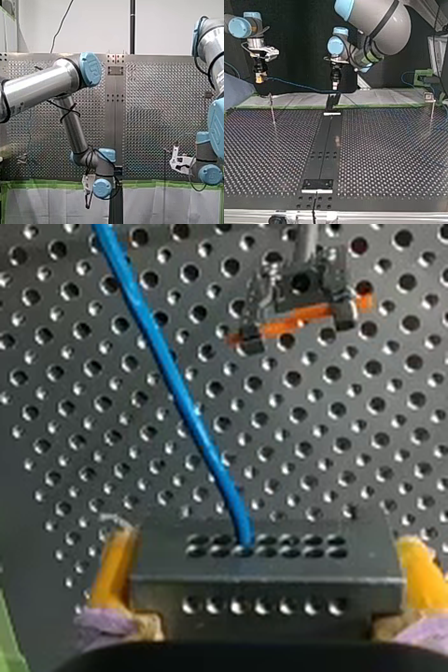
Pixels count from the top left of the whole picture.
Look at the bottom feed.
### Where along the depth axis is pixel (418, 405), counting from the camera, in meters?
0.385

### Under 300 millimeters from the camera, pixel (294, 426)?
No

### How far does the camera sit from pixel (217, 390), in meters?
0.397

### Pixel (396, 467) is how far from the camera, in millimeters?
400

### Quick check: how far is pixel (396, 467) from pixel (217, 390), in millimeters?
102

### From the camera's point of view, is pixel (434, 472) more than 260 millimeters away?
Yes

